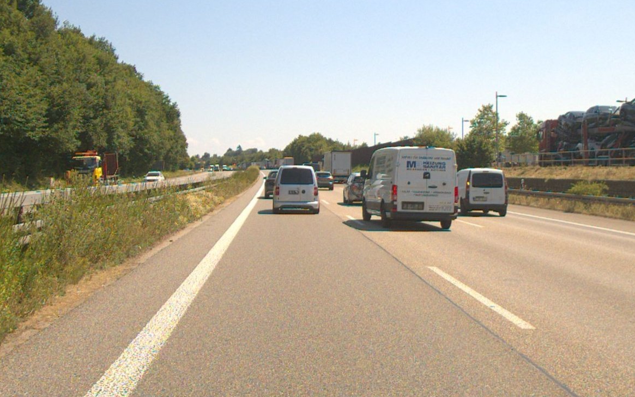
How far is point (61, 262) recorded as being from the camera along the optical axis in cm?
1266

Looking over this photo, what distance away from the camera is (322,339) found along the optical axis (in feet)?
27.7

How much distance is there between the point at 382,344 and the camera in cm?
818

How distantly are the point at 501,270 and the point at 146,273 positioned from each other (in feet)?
19.2

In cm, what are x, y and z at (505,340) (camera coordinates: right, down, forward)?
(182, 131, 862)

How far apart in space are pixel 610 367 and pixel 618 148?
4344 cm

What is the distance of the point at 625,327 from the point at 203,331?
4447mm

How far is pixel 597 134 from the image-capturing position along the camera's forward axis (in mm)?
60881

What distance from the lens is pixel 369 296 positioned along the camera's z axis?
11185 millimetres

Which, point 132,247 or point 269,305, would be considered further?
point 132,247

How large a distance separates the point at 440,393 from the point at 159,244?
44.3 ft

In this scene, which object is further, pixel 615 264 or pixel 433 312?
pixel 615 264

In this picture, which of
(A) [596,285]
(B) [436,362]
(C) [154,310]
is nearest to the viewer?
(B) [436,362]

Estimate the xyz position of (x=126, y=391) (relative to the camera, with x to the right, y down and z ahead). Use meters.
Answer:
(-1.37, 1.32, 6.34)

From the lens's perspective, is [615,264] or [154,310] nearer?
[154,310]

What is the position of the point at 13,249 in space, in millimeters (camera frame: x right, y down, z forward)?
(-3626, 579, 10453)

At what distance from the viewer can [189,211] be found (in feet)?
91.1

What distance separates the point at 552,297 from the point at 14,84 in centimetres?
7275

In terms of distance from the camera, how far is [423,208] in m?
24.2

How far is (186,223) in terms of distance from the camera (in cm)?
2568

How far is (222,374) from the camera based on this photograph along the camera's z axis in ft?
22.5

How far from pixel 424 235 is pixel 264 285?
11003mm

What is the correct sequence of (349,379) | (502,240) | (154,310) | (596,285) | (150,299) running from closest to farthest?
(349,379)
(154,310)
(150,299)
(596,285)
(502,240)
